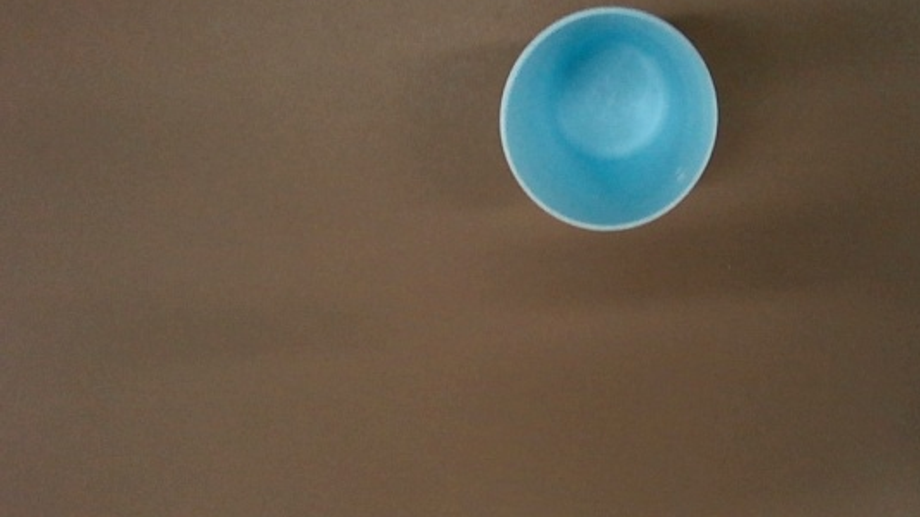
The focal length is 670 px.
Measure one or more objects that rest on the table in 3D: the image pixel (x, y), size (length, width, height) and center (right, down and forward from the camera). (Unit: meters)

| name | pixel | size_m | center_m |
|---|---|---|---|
| light blue cup | [609, 114] | [0.079, 0.076, 0.075] | [0.061, -0.061, 0.276] |

